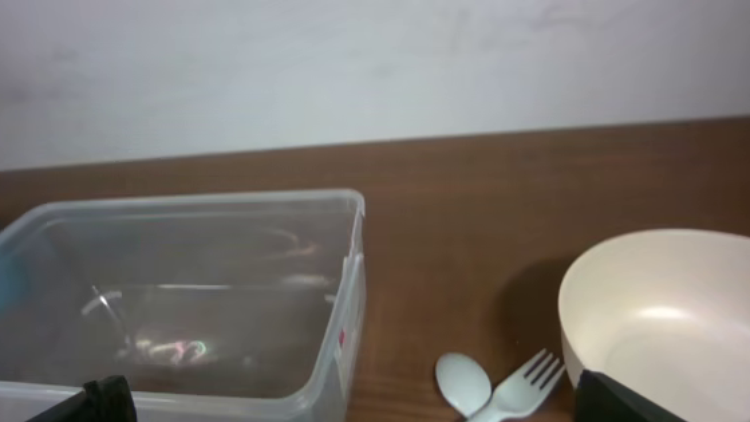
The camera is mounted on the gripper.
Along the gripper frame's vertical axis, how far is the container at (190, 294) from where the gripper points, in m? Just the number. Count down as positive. 0.153
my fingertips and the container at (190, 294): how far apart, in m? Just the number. 0.361
